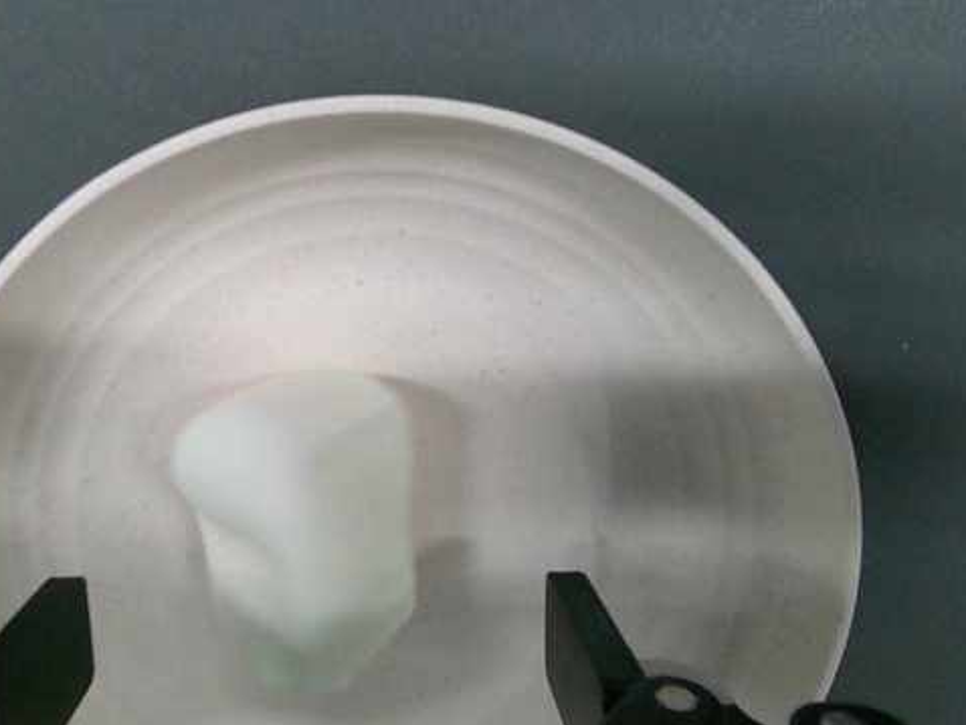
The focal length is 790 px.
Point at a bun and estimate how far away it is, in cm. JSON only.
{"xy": [302, 536], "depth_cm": 18.3}
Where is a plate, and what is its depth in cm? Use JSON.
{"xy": [79, 342], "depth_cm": 16.8}
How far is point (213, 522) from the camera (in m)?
0.18
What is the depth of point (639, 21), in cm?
16.1
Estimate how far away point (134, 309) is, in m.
0.17
